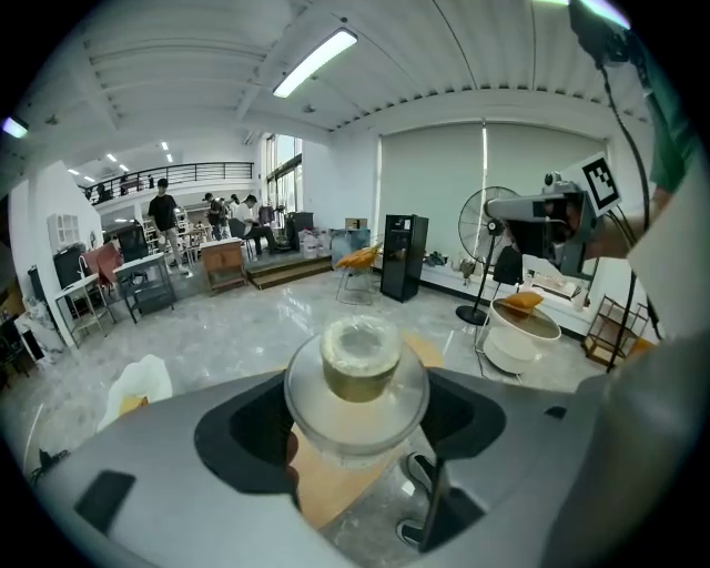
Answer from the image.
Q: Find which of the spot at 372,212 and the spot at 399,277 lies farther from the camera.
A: The spot at 372,212.
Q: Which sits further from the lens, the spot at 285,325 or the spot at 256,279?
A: The spot at 256,279.
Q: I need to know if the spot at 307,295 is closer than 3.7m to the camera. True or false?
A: True.
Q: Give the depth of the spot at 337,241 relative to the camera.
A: 3.12m.
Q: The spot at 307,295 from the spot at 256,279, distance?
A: 1.07m.
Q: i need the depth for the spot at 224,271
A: 2.50m.
